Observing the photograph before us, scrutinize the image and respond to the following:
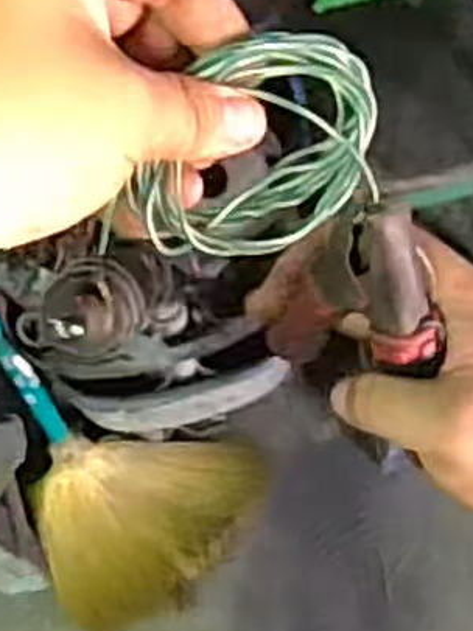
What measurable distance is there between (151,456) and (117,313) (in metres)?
1.121

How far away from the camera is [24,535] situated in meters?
1.336

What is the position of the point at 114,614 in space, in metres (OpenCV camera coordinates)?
(-0.157, 0.388, 1.371)

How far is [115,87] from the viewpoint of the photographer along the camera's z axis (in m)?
0.235

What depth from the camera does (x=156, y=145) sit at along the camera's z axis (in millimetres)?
250

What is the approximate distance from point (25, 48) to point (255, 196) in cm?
8.9

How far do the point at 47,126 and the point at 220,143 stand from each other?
2.26 inches

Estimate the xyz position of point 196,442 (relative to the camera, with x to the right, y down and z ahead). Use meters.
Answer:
(-0.051, 0.167, 1.391)

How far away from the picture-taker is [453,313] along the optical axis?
13.70 inches

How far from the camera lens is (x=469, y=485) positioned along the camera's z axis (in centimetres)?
34.3

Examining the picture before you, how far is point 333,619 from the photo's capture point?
135.6cm

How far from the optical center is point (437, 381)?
34.6 cm

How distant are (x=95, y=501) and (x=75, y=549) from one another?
6.9 centimetres

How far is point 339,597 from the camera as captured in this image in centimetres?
135.7

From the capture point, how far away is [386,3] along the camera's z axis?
4.038ft

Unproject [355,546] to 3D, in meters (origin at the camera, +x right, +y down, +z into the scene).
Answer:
(0.156, 0.304, 1.363)
